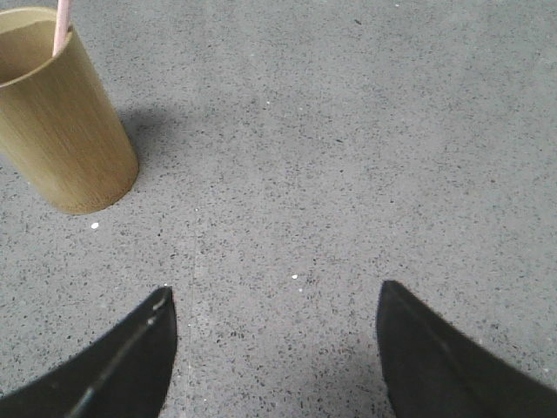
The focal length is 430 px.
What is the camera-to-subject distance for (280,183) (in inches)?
13.77

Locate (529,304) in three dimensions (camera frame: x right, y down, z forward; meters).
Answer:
(0.166, 0.069, 0.283)

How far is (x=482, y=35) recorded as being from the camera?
44.7 cm

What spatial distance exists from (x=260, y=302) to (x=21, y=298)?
16.8 centimetres

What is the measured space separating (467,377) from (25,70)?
1.098 feet

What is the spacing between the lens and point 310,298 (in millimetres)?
293

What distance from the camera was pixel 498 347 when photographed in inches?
10.56

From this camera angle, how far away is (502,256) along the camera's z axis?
0.995 feet

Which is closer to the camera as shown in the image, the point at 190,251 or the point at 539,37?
the point at 190,251

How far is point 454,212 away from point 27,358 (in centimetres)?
31.3

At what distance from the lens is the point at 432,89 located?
40.4 centimetres

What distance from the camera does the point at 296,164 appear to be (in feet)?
1.19

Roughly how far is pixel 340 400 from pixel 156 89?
1.057 ft

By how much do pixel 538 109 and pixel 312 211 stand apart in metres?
0.23

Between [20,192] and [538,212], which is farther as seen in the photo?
[20,192]

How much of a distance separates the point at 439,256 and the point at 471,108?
0.16 meters

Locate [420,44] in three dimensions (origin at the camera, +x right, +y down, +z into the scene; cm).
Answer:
(14.9, -15.8, 44.3)

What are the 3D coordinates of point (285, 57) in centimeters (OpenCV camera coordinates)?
(1.0, -14.5, 44.3)

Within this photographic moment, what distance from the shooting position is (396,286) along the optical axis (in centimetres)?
11.0

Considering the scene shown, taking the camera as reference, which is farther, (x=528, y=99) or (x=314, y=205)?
(x=528, y=99)

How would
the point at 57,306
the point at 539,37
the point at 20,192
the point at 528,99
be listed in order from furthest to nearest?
1. the point at 539,37
2. the point at 528,99
3. the point at 20,192
4. the point at 57,306

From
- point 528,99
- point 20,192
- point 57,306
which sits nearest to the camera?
point 57,306

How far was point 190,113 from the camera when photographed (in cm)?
40.2
